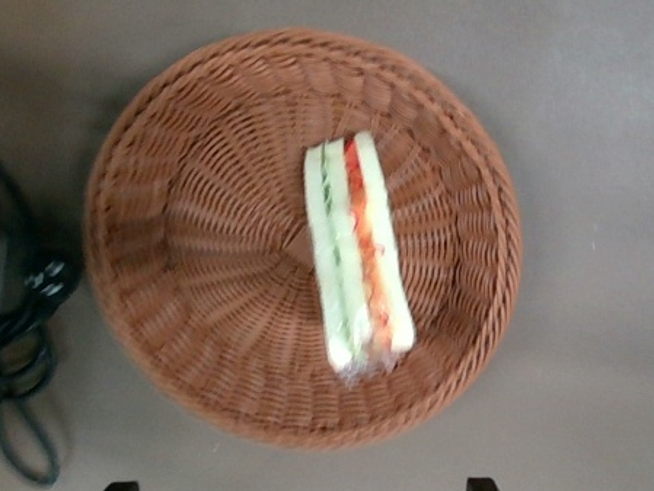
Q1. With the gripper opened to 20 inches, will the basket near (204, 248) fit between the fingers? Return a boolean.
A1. true

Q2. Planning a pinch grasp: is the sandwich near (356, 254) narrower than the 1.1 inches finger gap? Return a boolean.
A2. false

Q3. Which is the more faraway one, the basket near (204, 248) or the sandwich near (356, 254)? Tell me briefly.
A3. Looks like the basket.

